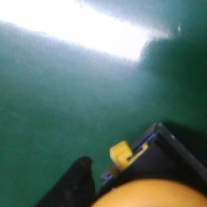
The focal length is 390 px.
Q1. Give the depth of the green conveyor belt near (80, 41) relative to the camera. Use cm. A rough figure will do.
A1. 16 cm.

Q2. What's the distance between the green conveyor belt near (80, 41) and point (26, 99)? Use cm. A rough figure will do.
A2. Just about 3 cm.

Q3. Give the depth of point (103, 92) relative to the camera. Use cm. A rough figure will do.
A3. Point (103, 92) sits about 16 cm away.

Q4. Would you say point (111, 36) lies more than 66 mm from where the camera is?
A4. yep

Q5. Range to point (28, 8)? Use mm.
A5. Roughly 164 mm.

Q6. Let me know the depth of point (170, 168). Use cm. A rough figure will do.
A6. Point (170, 168) sits about 12 cm away.

